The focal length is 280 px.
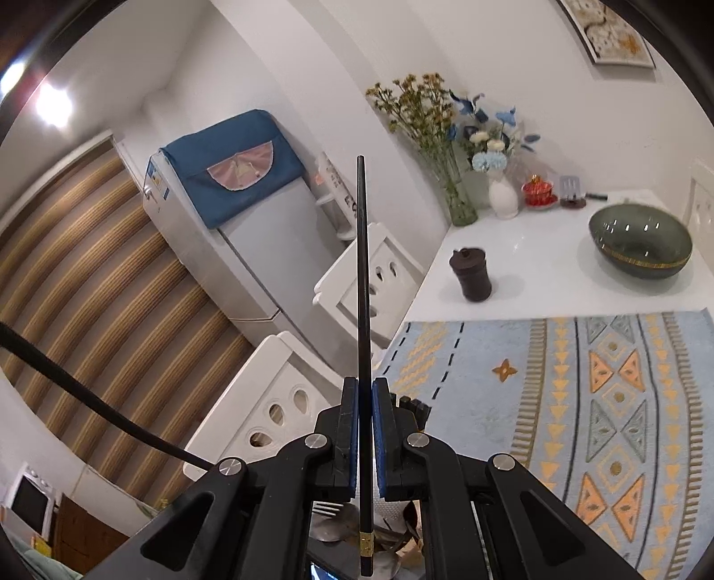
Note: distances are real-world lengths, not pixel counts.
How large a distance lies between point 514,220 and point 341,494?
0.87m

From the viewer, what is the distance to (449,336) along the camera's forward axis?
1.677ft

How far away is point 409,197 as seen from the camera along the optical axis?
0.79m

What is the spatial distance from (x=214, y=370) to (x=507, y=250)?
1.49 m

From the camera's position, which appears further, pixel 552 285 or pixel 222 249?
pixel 222 249

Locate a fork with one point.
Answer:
[328, 509]

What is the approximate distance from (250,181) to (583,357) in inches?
43.88

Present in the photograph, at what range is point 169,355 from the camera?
1.21 meters

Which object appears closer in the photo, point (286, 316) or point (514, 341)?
point (514, 341)

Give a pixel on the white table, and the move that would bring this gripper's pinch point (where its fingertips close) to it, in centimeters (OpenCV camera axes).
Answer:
(535, 267), offset (39.5, -14.4, 38.7)

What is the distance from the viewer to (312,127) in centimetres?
73.4

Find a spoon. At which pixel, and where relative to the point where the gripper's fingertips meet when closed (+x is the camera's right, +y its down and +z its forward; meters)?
(330, 531), offset (-0.027, 0.165, 0.069)

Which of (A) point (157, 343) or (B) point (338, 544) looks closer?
(B) point (338, 544)

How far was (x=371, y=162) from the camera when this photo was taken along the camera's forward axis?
756mm

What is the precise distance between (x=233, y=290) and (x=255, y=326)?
23.0cm

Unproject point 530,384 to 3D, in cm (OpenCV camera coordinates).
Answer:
(25.2, 10.1, 33.8)

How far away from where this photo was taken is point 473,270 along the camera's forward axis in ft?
1.61

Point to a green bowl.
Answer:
(641, 243)

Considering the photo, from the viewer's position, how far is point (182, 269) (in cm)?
127.5

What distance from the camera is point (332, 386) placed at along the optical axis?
0.60 m

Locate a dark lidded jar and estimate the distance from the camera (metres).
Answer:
[470, 278], 0.506 metres

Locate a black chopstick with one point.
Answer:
(363, 267)

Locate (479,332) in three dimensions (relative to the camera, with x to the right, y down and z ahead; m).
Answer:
(0.225, 0.032, 0.476)
